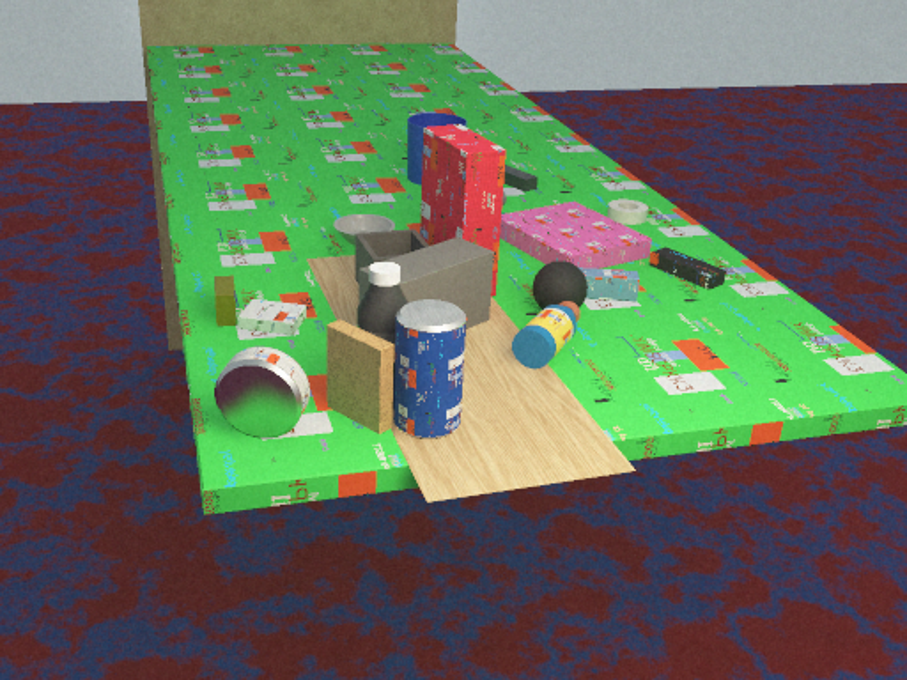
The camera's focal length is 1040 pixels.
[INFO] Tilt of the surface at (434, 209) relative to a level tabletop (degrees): 90
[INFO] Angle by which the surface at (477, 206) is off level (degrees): 90
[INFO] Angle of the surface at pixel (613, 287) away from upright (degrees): 1
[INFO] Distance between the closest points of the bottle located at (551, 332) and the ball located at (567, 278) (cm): 0.9
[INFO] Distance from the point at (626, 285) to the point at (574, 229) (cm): 18.0
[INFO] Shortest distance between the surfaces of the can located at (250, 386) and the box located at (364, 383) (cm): 3.8
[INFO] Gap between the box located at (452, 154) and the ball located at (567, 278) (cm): 5.3
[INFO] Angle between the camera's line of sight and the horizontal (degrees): 27
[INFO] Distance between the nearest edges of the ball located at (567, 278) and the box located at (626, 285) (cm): 2.0
